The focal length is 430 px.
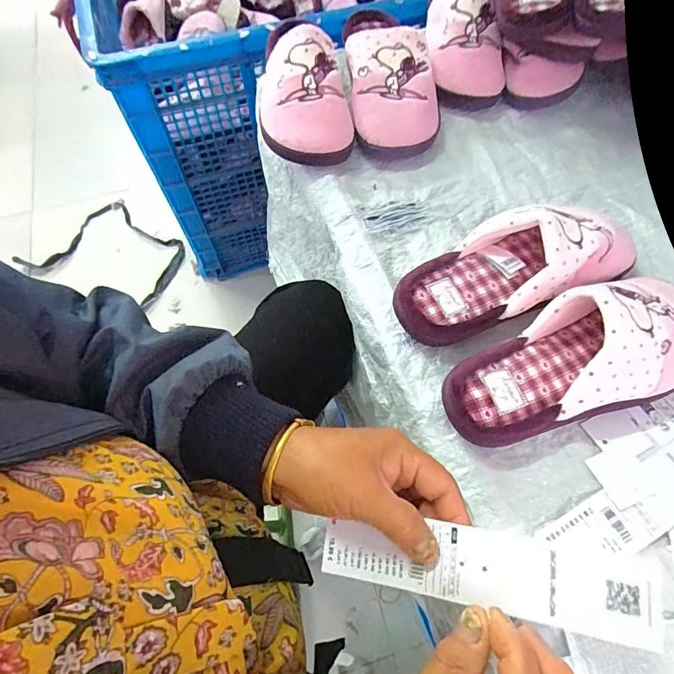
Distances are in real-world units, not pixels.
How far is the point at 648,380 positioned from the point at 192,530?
1.102 feet

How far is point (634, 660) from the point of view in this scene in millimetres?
281

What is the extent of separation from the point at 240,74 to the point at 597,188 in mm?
531

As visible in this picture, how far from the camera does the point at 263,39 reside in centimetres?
62.8

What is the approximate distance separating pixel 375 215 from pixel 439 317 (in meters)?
0.149

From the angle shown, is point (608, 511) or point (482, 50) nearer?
point (608, 511)

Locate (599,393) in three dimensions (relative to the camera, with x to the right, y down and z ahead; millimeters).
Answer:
(195, 42, 323)

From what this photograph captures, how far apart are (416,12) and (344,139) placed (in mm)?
330

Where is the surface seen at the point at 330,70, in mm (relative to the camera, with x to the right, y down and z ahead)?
(-7, -288, 469)

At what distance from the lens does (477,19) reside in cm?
50.4

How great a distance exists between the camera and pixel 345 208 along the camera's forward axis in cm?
45.5

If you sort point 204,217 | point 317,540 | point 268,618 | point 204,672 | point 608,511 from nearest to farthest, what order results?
1. point 204,672
2. point 268,618
3. point 608,511
4. point 317,540
5. point 204,217

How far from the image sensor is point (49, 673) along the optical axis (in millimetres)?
145

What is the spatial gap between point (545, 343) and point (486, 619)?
22.0 cm

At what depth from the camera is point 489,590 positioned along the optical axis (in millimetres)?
258

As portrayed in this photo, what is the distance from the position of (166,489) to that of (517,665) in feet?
0.641

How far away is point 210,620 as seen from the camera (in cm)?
21.8

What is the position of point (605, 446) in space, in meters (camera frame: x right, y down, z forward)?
(0.216, 0.088, 0.349)

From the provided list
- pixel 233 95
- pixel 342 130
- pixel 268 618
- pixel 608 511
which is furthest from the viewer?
pixel 233 95

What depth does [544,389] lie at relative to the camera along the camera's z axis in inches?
13.55

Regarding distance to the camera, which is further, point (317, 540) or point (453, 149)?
point (317, 540)

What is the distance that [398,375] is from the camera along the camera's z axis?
38.3 cm
